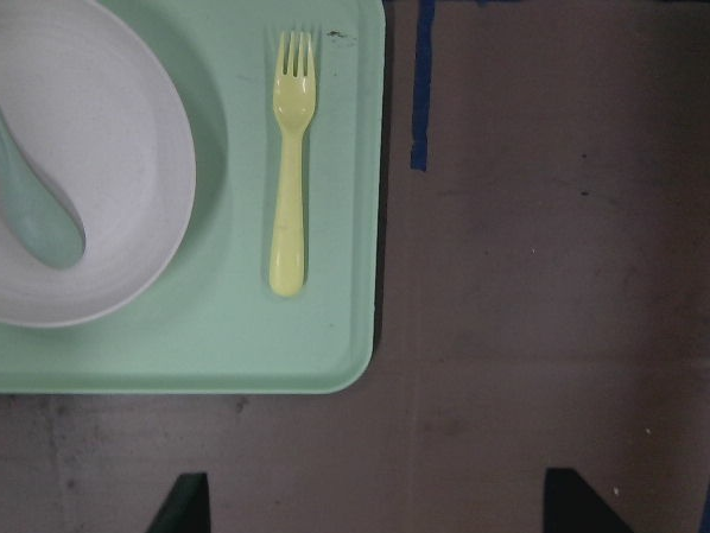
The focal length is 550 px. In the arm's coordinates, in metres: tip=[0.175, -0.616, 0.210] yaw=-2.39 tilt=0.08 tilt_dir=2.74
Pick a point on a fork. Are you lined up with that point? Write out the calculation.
Fork: at (295, 97)
Where the gripper would land: (343, 319)
Offset right in the image ≈ -0.027 m
Offset up in the image ≈ 0.138 m
Image right, in the arm's axes = (cos(yaw), sin(yaw)) = (cos(-2.39), sin(-2.39)) = (-0.731, -0.683)
Image up, in the arm's axes = (-sin(yaw), cos(yaw)) = (0.683, -0.731)
Move = offset right × image right + offset up × image up = -0.027 × (-0.731, -0.683) + 0.138 × (0.683, -0.731) = (0.114, -0.082) m
Goal = tip + move = (0.175, -0.616) + (0.114, -0.082) = (0.289, -0.698) m
Length of the move = √(0.114² + (-0.082)²) = 0.140 m
Lined up (within 0.02 m)? 0.140 ≥ 0.02, so no
